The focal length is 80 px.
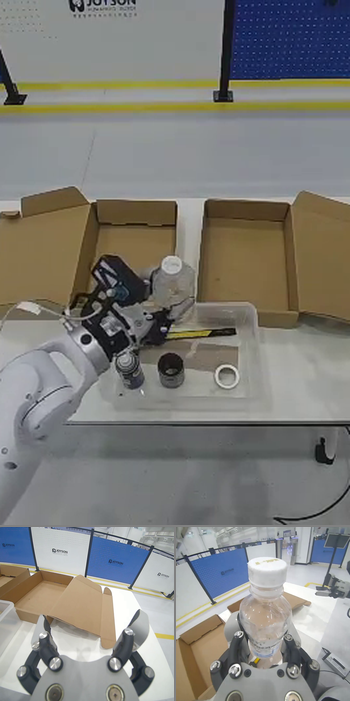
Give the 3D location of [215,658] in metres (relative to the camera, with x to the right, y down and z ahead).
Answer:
(-0.216, 0.200, 0.343)

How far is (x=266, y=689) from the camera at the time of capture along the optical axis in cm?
4.8

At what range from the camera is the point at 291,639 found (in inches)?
3.44

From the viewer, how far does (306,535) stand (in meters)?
3.051

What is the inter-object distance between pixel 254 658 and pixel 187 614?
2.508m

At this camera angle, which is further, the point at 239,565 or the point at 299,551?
the point at 299,551

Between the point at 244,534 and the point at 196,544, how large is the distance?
1.749 meters

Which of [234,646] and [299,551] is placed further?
[299,551]

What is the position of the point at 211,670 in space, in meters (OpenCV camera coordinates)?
(-0.046, 0.050, 0.066)

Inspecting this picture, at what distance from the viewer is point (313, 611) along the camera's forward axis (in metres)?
0.497

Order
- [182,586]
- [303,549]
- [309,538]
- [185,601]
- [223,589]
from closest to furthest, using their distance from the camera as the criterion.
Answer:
1. [182,586]
2. [185,601]
3. [223,589]
4. [309,538]
5. [303,549]

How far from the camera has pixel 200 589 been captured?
6.344 ft

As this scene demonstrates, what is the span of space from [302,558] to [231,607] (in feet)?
14.943

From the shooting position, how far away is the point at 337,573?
2.595m

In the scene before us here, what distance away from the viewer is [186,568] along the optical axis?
1.583 m

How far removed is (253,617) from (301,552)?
4820 millimetres

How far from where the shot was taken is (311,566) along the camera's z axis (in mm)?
3602

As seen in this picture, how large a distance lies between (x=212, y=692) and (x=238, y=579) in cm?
277.5

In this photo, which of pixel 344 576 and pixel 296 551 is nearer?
pixel 344 576

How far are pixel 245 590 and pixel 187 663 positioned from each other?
2508mm

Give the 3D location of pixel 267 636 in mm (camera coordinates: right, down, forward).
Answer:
(5, 26, 89)

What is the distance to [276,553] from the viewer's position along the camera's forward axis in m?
3.087

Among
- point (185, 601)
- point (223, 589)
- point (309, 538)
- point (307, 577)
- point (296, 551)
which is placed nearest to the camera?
point (185, 601)
